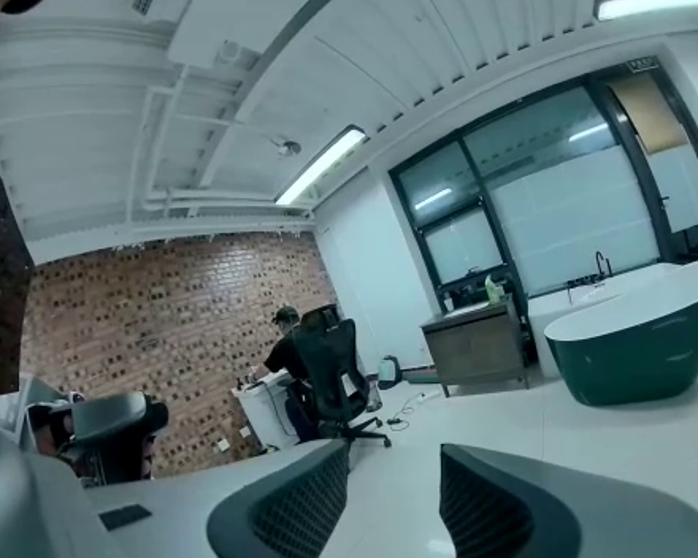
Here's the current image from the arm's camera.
**Question:** I want to know how far the spot at pixel (470, 206) is from the camera.
**Answer:** about 243 centimetres

**Question:** Does the camera see the spot at pixel (337, 152) at a greater distance than the spot at pixel (457, 179)? (Y/N)
**Answer:** N

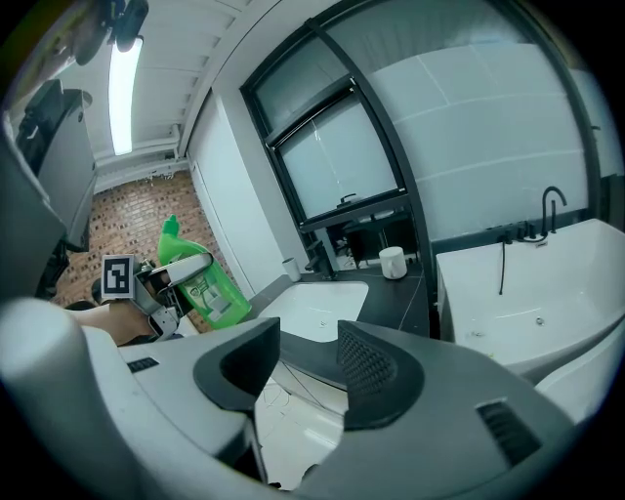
**Question:** I want to know how far the spot at pixel (407, 273) is from the camera.
**Answer:** about 45 centimetres

